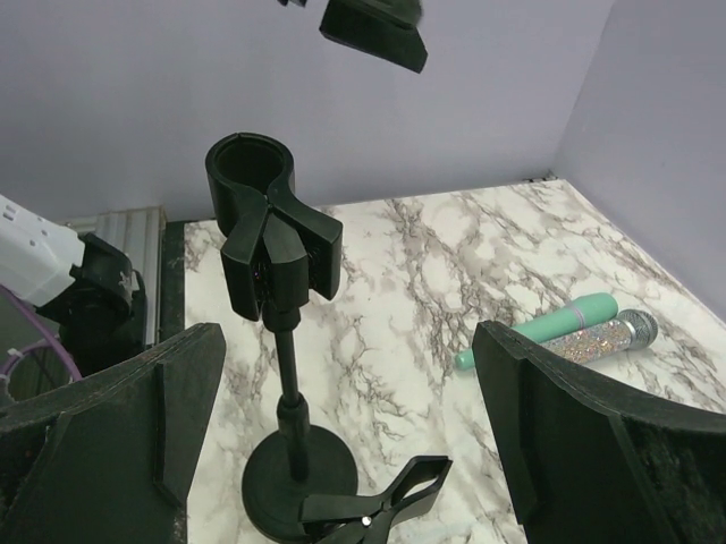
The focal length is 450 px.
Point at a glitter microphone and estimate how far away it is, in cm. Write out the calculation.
Location: (633, 328)
Endpoints: (597, 324), (605, 356)
Size in pixels = sqrt((605 - 597)**2 + (356 - 324)**2) = 33 px
Actual size ~ 4.0 cm
Distance = focal length * actual size / size in pixels = 450 * 4.0 / 33 = 54.5 cm
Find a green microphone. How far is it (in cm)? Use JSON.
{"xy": [588, 311], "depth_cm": 56.3}
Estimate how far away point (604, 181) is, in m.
0.786
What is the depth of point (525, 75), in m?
0.746
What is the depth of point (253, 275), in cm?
18.7
